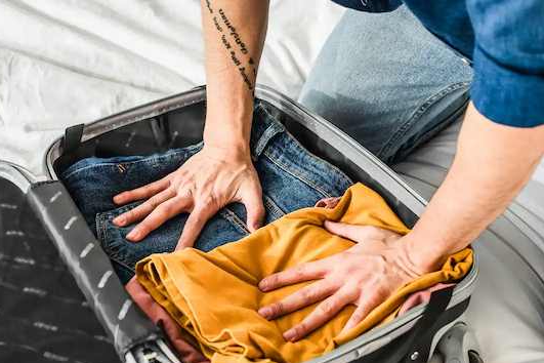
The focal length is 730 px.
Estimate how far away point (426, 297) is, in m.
0.820
